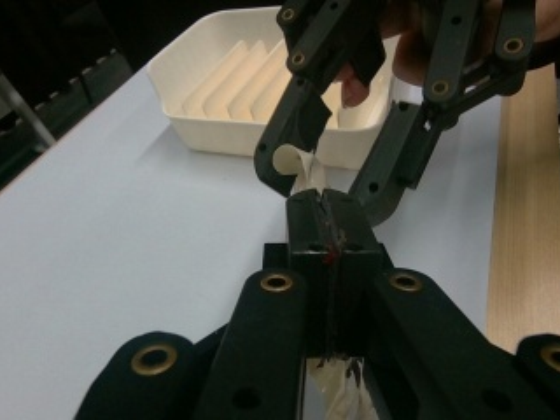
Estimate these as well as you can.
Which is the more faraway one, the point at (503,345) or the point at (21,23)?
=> the point at (21,23)
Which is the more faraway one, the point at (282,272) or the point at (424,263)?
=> the point at (424,263)
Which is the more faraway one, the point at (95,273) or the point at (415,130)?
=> the point at (95,273)
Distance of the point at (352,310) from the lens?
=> about 8.1 centimetres
